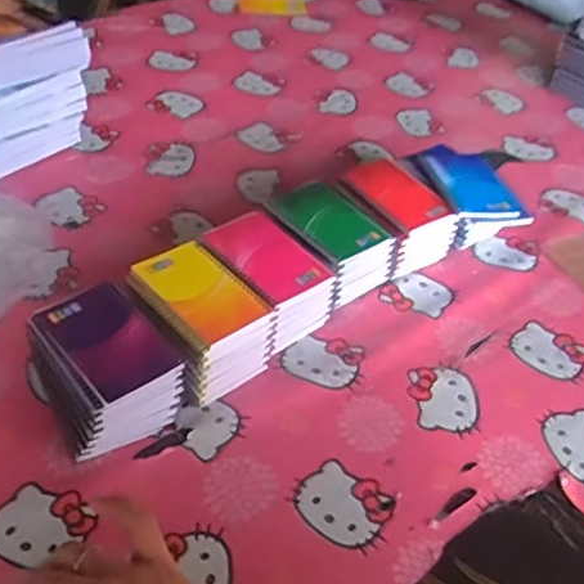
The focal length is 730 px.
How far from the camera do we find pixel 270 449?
2.260 feet

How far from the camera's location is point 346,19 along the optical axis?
144.0 cm

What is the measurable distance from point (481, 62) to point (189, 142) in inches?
25.36

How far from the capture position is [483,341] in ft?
2.668

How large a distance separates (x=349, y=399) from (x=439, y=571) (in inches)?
7.38

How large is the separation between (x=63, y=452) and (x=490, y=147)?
0.845 meters

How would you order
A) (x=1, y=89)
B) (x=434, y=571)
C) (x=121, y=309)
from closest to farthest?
(x=434, y=571) → (x=121, y=309) → (x=1, y=89)

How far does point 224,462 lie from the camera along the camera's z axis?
26.68 inches

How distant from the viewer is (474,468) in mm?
710

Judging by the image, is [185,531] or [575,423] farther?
[575,423]

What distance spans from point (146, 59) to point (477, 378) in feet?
2.685

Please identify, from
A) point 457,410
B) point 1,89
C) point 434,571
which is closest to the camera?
point 434,571

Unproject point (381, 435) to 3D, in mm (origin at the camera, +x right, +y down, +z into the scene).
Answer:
(88, 141, 724)

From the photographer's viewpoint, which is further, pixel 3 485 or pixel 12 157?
pixel 12 157

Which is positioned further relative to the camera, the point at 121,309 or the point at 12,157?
the point at 12,157

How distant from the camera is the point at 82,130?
1.050m

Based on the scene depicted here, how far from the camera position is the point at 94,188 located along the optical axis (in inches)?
37.71

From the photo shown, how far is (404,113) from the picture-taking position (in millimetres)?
1212

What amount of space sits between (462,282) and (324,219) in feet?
0.658

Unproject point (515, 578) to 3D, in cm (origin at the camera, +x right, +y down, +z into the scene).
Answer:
(18.8, 24.2, 63.0)

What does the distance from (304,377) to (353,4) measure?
103.9 centimetres

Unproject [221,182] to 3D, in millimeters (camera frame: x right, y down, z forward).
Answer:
(-97, -152, 1008)

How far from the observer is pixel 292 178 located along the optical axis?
1.018 meters
